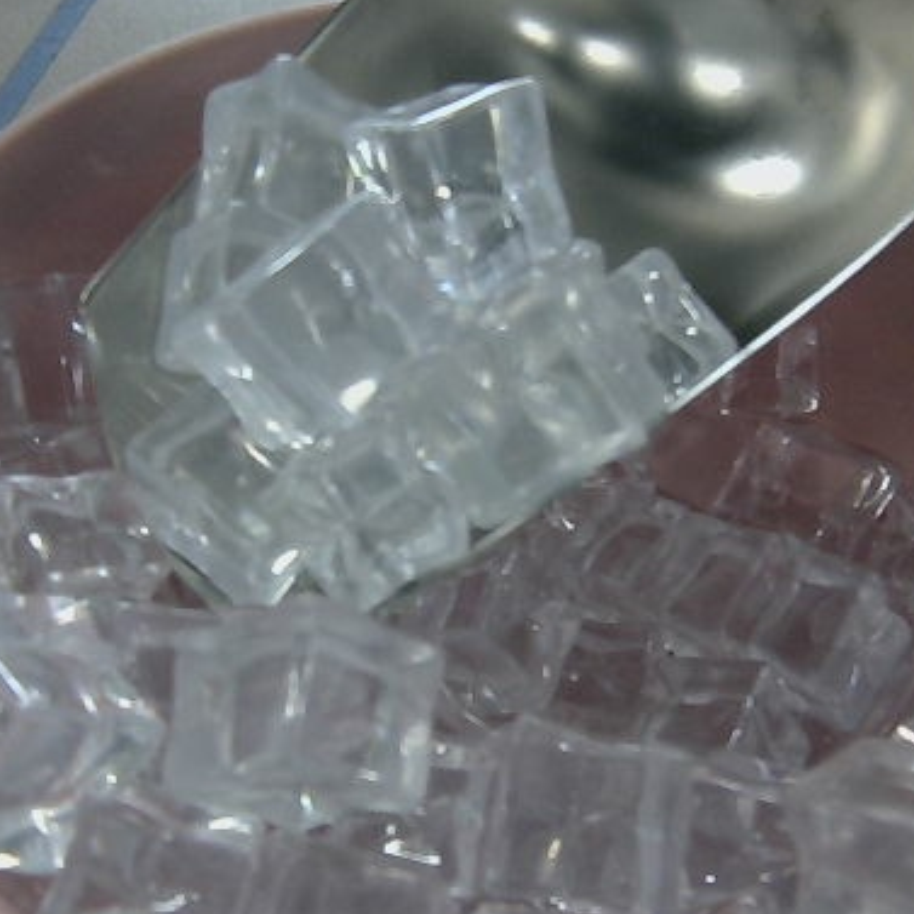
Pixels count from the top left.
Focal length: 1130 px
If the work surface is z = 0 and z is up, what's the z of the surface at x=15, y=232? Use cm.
Its height is 8.6 centimeters.
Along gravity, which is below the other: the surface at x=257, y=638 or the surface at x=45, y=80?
The surface at x=45, y=80 is lower.
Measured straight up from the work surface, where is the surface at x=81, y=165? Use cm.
Its height is 8.8 centimeters.
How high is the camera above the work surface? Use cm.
The camera is at 21.7 centimeters.
